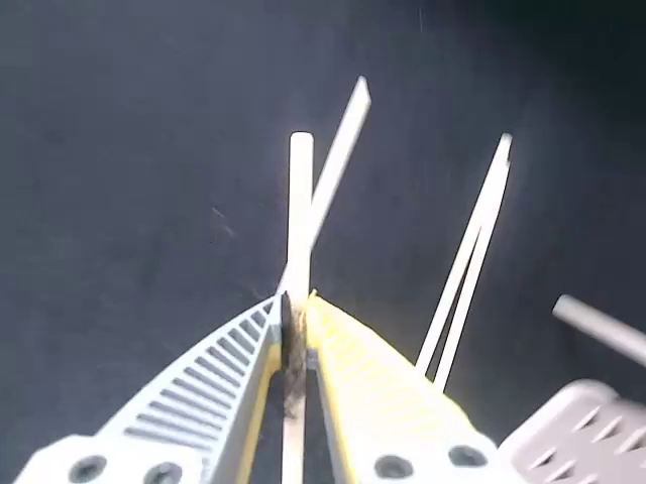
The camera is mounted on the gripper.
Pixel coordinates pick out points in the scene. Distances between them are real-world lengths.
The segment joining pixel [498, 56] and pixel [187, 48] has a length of 16.3 cm.
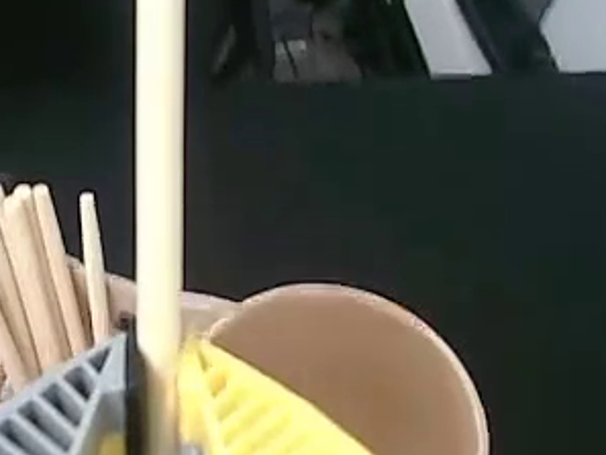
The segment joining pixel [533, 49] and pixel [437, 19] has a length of 15.9 cm.
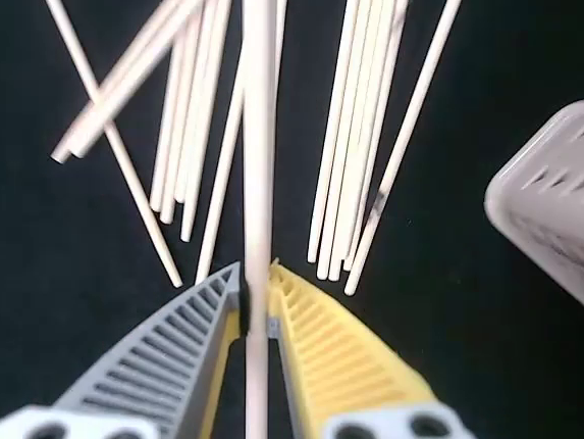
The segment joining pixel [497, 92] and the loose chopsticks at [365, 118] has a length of 6.2 cm.
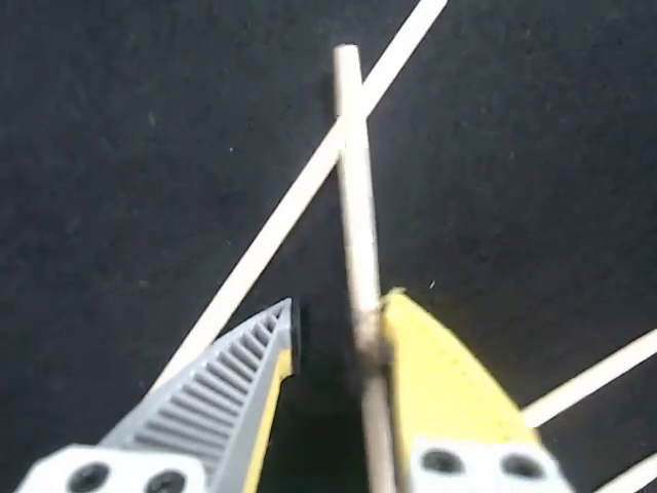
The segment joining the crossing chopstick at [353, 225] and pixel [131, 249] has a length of 6.5 cm.
